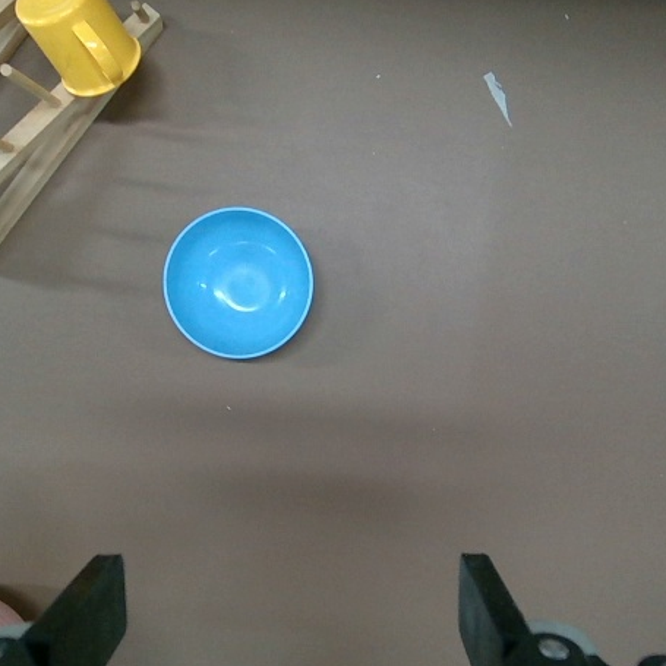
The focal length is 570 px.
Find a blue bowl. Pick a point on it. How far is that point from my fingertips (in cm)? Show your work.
Where the fingertips would meet: at (294, 566), depth ≈ 16.4 cm
Blue bowl: at (239, 268), depth ≈ 54.4 cm
Ahead = object depth - fingertip depth = 54.4 - 16.4 = 38.0 cm
Right of the fingertips ≈ -7.6 cm
Down from the fingertips ≈ -14.2 cm
Total distance = √(ahead² + right² + down²) = √(38.0² + (-7.6)² + (-14.2)²) = 41.3 cm
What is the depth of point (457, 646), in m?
0.588
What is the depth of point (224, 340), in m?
0.537
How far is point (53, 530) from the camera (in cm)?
58.6
